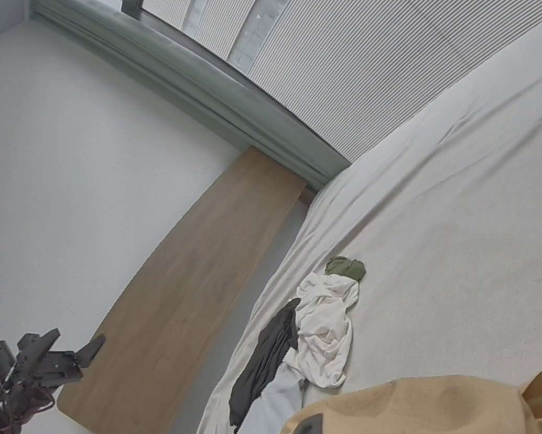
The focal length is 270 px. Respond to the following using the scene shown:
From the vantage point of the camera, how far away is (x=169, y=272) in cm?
106.3

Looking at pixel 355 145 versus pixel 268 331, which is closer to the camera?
pixel 268 331

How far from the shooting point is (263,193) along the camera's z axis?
4.711ft

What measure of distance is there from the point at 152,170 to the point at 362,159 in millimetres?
1011

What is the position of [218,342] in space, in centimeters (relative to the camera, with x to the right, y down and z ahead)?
(-22.4, 49.0, 101.5)

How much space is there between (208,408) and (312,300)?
0.579m

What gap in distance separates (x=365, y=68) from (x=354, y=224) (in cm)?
83.1

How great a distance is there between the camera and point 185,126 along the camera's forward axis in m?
1.574

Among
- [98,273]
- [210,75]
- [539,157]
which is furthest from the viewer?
[210,75]

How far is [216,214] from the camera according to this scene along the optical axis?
1.278 metres

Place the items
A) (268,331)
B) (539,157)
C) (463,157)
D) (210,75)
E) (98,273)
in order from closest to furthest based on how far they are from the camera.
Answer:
1. (539,157)
2. (463,157)
3. (268,331)
4. (98,273)
5. (210,75)

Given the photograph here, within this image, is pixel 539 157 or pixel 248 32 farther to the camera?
pixel 248 32

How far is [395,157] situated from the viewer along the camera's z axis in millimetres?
863

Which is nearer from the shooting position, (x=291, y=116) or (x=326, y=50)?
(x=326, y=50)

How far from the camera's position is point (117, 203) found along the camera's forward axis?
1181 millimetres

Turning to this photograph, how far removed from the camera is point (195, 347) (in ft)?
3.078

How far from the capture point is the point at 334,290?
0.519 metres

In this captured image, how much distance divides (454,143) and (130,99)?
5.336 feet

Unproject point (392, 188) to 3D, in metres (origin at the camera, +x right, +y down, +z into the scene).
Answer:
(0.308, -0.082, 0.660)

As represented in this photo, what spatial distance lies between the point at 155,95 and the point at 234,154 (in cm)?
60.8

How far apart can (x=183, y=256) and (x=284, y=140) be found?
2.506ft

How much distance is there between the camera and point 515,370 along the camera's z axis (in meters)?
0.155

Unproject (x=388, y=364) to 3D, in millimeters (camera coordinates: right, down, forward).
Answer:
(157, 199, 310)
